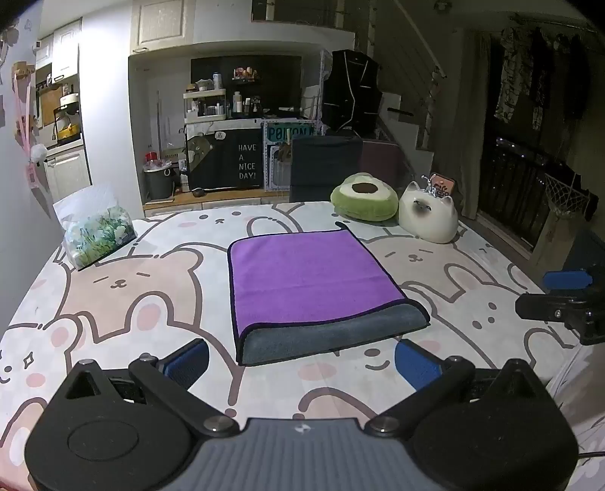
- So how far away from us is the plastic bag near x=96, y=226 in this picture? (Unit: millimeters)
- 516 millimeters
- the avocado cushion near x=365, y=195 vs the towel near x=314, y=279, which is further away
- the avocado cushion
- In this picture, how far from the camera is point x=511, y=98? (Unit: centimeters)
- 139 centimeters
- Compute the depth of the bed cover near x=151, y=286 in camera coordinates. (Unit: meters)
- 0.47 meters
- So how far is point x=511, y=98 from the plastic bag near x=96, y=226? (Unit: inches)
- 102 inches
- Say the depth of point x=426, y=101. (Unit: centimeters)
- 202 centimeters
